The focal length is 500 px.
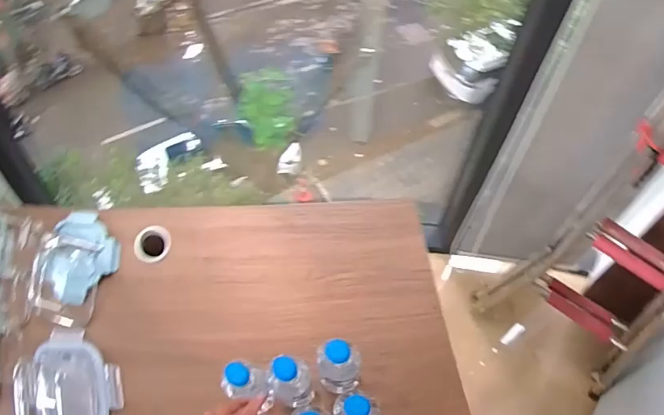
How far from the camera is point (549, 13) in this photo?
0.807 m

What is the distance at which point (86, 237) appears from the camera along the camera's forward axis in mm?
814

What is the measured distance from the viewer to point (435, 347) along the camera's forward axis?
0.758 m

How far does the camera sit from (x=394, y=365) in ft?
2.398

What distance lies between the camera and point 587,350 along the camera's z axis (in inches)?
55.35

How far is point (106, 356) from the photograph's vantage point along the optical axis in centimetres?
72.3

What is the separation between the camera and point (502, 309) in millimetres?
1505

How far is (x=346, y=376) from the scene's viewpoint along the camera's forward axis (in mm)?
638

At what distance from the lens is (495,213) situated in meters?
1.270
